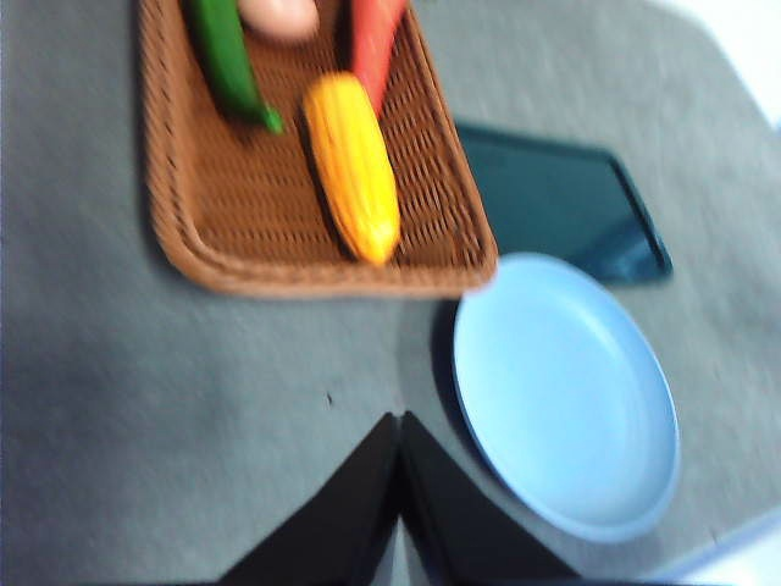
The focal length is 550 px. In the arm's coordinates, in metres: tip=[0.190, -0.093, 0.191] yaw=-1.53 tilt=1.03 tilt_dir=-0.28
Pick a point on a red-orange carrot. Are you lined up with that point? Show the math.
Red-orange carrot: pixel (374, 44)
Where the gripper would land if lowered vertically: (225, 552)
Gap right in the image ≈ 0.034 m
Gap up in the image ≈ 0.325 m
Image right, in the arm's axes = (cos(yaw), sin(yaw)) = (cos(-1.53), sin(-1.53)) = (0.041, -0.999)
Image up, in the arm's axes = (-sin(yaw), cos(yaw)) = (0.999, 0.041)
Move = gap right × image right + gap up × image up = 0.034 × (0.041, -0.999) + 0.325 × (0.999, 0.041) = (0.326, -0.021) m
Target = tip + move = (0.190, -0.093) + (0.326, -0.021) = (0.516, -0.114) m
Length of the move = √(0.326² + (-0.021)²) = 0.327 m
Lined up (within 0.02 m)? 0.327 ≥ 0.02, so no
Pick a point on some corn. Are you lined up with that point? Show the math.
Corn: pixel (350, 167)
Where the gripper would land if lowered vertically: (225, 552)
Gap right in the image ≈ 0.026 m
Gap up in the image ≈ 0.207 m
Image right, in the arm's axes = (cos(yaw), sin(yaw)) = (cos(-1.53), sin(-1.53)) = (0.041, -0.999)
Image up, in the arm's axes = (-sin(yaw), cos(yaw)) = (0.999, 0.041)
Move = gap right × image right + gap up × image up = 0.026 × (0.041, -0.999) + 0.207 × (0.999, 0.041) = (0.208, -0.017) m
Target = tip + move = (0.190, -0.093) + (0.208, -0.017) = (0.398, -0.110) m
Length of the move = √(0.208² + (-0.017)²) = 0.209 m
Lined up (within 0.02 m)? 0.209 ≥ 0.02, so no
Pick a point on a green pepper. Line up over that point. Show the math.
Green pepper: pixel (230, 60)
Where the gripper would land if lowered vertically: (225, 552)
Gap right in the image ≈ -0.054 m
Gap up in the image ≈ 0.268 m
Image right, in the arm's axes = (cos(yaw), sin(yaw)) = (cos(-1.53), sin(-1.53)) = (0.041, -0.999)
Image up, in the arm's axes = (-sin(yaw), cos(yaw)) = (0.999, 0.041)
Move = gap right × image right + gap up × image up = -0.054 × (0.041, -0.999) + 0.268 × (0.999, 0.041) = (0.266, 0.065) m
Target = tip + move = (0.190, -0.093) + (0.266, 0.065) = (0.456, -0.028) m
Length of the move = √(0.266² + 0.065²) = 0.274 m
Lined up before the move (within 0.02 m)? 0.274 ≥ 0.02, so no
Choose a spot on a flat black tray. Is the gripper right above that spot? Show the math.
Flat black tray: pixel (555, 200)
Where the gripper would land if lowered vertically: (225, 552)
Gap right in the image ≈ 0.243 m
Gap up in the image ≈ 0.309 m
Image right, in the arm's axes = (cos(yaw), sin(yaw)) = (cos(-1.53), sin(-1.53)) = (0.041, -0.999)
Image up, in the arm's axes = (-sin(yaw), cos(yaw)) = (0.999, 0.041)
Move = gap right × image right + gap up × image up = 0.243 × (0.041, -0.999) + 0.309 × (0.999, 0.041) = (0.319, -0.230) m
Target = tip + move = (0.190, -0.093) + (0.319, -0.230) = (0.509, -0.323) m
Length of the move = √(0.319² + (-0.230)²) = 0.393 m
Lined up (within 0.02 m)? 0.393 ≥ 0.02, so no
